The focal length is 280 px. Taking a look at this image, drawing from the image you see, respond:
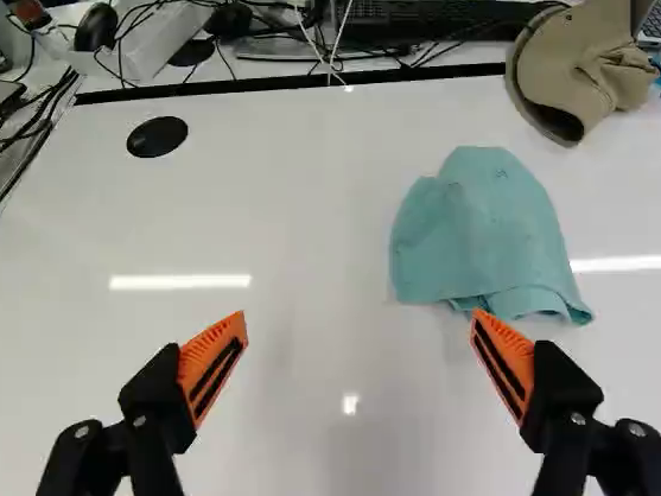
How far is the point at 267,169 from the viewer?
38.2 centimetres

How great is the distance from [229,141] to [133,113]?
0.180 m

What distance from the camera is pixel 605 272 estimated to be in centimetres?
26.1

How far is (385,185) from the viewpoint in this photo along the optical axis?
34.9 cm

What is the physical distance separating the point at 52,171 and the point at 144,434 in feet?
1.574

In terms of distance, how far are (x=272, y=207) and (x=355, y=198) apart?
10.1 centimetres

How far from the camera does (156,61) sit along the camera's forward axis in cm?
49.7

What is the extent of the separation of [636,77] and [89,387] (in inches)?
28.80

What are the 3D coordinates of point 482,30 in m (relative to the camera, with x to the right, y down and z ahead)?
(0.253, -0.364, 0.454)

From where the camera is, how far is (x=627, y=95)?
0.353m

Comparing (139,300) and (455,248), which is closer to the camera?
(455,248)

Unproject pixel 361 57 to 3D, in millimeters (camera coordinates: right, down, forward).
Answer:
(53, -320, 478)

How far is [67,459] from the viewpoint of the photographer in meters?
0.096

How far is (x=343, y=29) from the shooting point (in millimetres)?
474

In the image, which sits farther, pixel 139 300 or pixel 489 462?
pixel 139 300

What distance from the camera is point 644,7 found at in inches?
14.65

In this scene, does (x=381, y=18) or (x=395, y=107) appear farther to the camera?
(x=381, y=18)

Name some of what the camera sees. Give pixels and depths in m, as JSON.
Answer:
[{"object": "beige cap", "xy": [588, 65], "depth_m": 0.369}, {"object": "keyboard", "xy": [439, 19], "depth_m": 0.458}, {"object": "teal-green towel", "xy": [481, 239], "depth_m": 0.243}]
